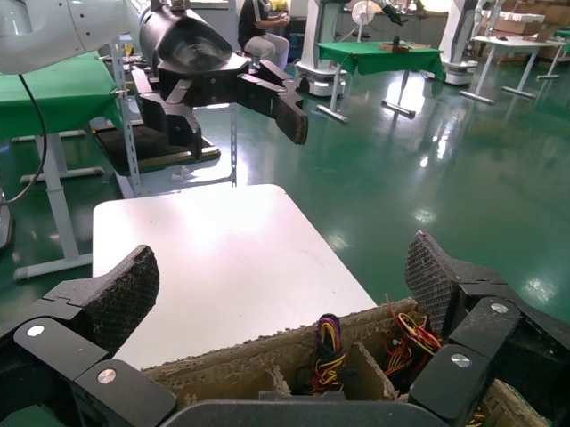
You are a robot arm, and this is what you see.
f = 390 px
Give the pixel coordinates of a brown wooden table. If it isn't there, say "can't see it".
can't see it
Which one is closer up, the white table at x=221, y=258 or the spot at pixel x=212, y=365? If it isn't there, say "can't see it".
the spot at pixel x=212, y=365
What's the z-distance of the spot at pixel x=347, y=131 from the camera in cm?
about 375 cm
